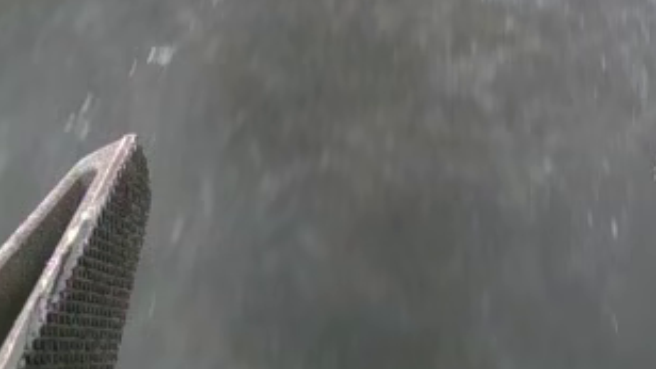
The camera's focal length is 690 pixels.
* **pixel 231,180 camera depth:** 289 mm
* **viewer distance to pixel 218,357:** 274 mm
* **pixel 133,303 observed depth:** 277 mm
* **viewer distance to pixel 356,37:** 306 mm
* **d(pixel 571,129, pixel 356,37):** 104 mm
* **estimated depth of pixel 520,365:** 279 mm
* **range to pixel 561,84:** 307 mm
